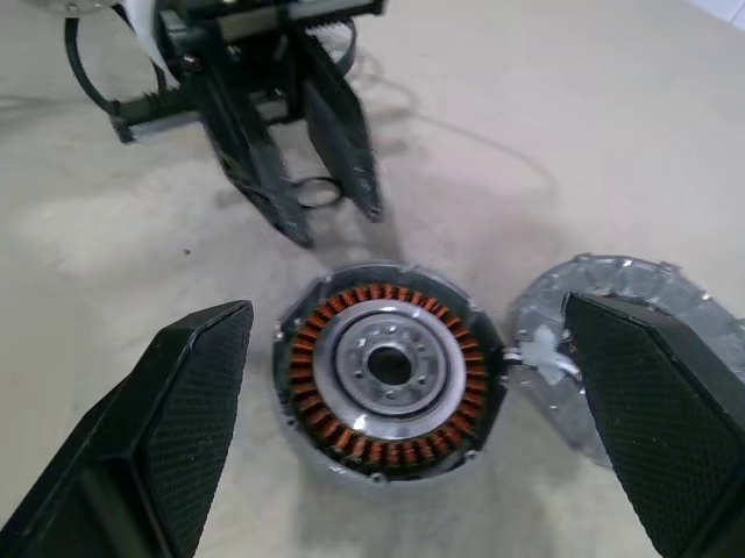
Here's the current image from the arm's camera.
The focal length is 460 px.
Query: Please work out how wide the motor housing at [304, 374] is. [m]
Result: Around 0.091 m across.
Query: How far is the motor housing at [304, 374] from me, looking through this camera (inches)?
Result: Close to 6.8 in.
